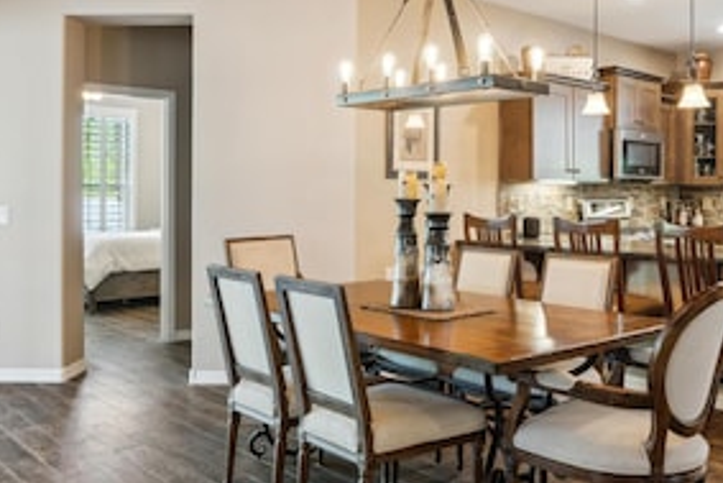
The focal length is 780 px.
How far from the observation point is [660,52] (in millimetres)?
7916

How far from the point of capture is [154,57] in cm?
612

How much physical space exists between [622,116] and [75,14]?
172 inches

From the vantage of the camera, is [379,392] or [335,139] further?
[335,139]

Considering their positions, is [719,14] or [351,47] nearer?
[351,47]

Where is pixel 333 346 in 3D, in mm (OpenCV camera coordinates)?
(-93, 356, 2780)

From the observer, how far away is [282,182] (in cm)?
501

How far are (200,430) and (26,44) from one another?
9.08ft

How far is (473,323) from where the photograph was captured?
3158 mm

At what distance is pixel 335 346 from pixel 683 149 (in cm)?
576

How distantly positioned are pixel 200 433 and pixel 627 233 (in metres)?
4.10

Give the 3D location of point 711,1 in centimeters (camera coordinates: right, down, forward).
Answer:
(267, -184, 571)

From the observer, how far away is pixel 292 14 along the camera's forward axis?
4936 mm

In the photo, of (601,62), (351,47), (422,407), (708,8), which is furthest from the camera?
(601,62)

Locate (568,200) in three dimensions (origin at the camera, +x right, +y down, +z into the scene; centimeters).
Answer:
(183, -37, 678)

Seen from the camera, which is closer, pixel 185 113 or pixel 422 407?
pixel 422 407

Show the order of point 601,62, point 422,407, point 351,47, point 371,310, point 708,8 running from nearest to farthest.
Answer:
point 422,407, point 371,310, point 351,47, point 708,8, point 601,62

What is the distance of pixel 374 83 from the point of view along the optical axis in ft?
16.4

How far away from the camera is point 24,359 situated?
5278 mm

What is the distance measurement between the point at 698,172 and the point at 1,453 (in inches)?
249

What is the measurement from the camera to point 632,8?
604 centimetres

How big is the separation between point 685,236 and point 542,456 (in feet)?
6.35

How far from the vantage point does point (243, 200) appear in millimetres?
5034
